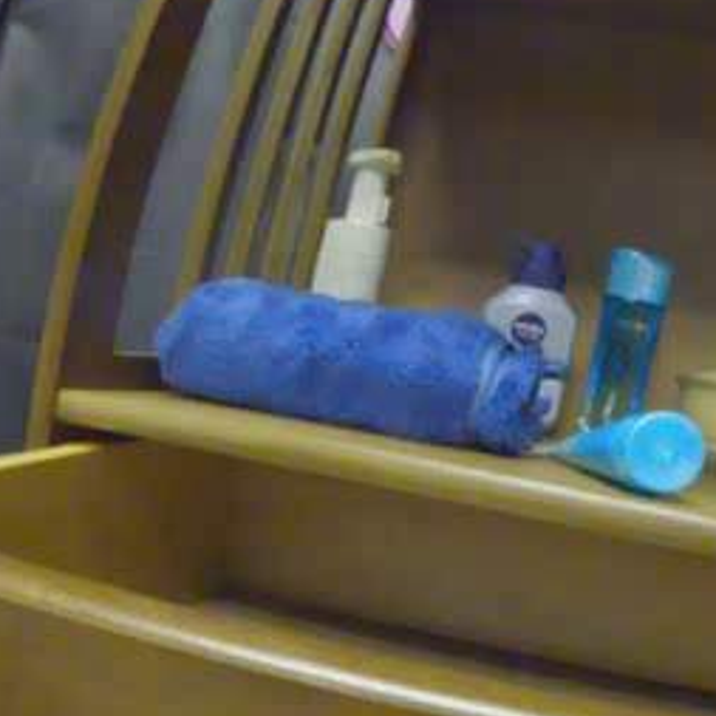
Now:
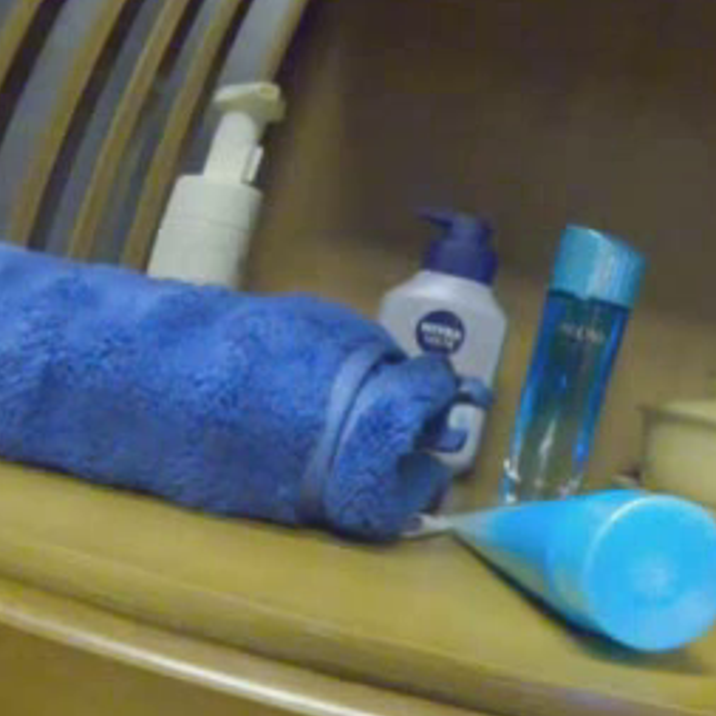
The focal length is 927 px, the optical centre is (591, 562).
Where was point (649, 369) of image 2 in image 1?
[682, 348]
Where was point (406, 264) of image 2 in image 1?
[499, 279]
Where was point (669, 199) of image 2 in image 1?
[696, 211]
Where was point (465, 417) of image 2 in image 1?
[550, 388]
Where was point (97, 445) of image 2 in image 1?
[342, 401]
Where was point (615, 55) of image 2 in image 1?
[646, 106]
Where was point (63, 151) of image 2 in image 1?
[258, 207]
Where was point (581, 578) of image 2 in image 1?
[626, 456]
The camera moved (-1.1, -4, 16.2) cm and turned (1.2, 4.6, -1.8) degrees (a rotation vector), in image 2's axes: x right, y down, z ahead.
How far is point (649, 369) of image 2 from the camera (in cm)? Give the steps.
In image 1: (682, 348)
Lens distortion: too large to triangulate
Depth by eye ≈ 48.4 cm
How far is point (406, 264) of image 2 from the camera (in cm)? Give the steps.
In image 1: (499, 279)
Lens distortion: too large to triangulate
Depth by eye ≈ 47.1 cm
